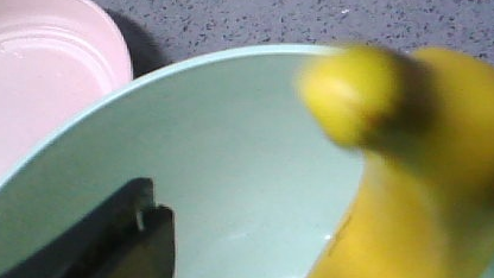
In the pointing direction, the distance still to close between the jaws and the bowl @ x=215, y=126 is 9.1 cm.
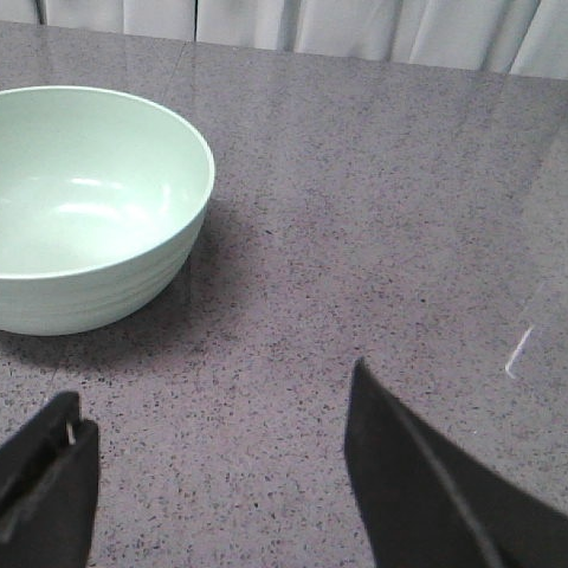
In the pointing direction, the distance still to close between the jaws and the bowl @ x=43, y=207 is 33.0 cm.
